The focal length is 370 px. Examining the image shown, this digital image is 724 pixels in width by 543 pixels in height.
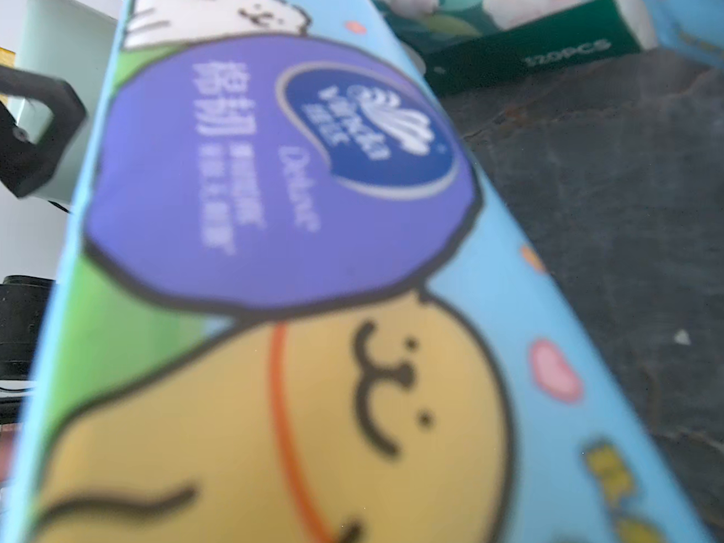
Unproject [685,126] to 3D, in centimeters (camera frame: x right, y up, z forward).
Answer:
(7.9, 3.3, 8.9)

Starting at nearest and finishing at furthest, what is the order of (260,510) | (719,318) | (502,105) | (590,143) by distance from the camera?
(260,510), (719,318), (590,143), (502,105)

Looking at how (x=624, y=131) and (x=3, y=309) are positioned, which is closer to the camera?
(x=624, y=131)

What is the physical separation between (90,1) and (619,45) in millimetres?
755

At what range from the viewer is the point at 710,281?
82 millimetres

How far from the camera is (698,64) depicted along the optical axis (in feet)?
0.29

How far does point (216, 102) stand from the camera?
0.201 feet

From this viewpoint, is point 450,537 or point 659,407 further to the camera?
point 659,407

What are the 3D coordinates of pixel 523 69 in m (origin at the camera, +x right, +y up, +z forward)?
(0.051, 0.059, 0.114)

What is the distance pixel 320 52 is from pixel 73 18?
0.50 metres

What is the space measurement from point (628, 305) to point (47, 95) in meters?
0.22

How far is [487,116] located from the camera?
0.430ft

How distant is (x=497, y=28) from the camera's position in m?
0.10

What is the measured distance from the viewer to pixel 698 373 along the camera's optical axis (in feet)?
0.27

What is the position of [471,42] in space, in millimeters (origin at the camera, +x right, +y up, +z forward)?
(32, 63, 106)

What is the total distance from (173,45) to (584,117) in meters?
0.11

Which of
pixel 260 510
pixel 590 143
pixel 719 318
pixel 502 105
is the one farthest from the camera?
pixel 502 105

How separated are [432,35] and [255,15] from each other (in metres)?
0.05

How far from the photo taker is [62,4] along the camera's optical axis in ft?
1.31

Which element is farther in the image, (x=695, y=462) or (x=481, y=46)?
(x=481, y=46)

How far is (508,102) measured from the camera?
0.413 feet

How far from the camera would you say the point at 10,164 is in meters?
0.18

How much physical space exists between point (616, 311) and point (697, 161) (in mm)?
38
